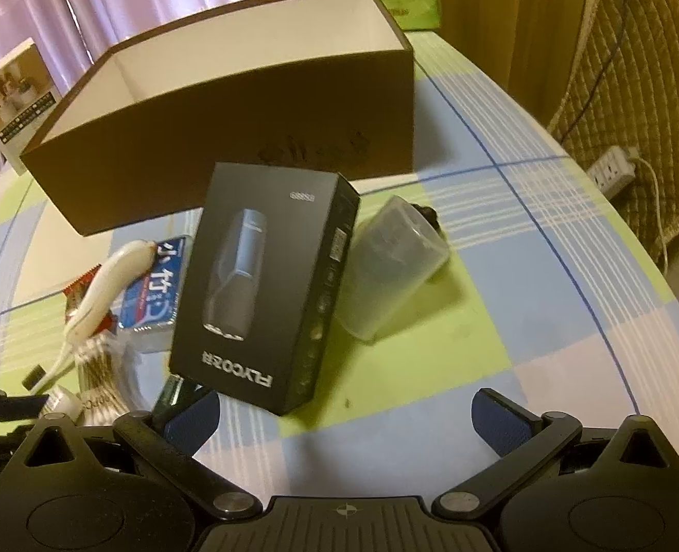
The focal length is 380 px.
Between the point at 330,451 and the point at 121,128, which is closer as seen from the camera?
the point at 330,451

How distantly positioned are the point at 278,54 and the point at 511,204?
1.147 ft

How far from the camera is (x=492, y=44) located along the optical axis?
0.67 m

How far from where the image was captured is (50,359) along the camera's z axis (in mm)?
265

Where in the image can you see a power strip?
[611, 169]

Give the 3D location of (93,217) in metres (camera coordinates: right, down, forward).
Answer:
(-0.243, -0.061, 0.322)

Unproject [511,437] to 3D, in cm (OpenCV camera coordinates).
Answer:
(5.0, 4.7, 9.7)

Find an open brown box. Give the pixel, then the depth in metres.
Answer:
(224, 148), 0.282 metres

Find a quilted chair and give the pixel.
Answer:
[656, 96]

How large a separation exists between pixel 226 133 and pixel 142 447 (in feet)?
0.82

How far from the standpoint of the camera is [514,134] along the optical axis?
1.131 feet

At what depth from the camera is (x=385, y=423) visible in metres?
0.21

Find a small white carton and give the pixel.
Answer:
(12, 96)

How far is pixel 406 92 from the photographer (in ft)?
0.83

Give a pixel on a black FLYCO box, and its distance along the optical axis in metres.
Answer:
(264, 281), 0.193 metres

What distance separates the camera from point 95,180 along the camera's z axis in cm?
28.5

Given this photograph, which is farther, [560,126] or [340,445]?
[560,126]

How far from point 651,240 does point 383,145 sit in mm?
630

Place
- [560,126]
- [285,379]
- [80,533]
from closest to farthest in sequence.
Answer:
[80,533]
[285,379]
[560,126]

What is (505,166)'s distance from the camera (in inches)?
12.57

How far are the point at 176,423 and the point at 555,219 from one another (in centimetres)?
30.4

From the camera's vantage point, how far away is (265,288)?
193 mm

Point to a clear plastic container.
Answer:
(393, 272)
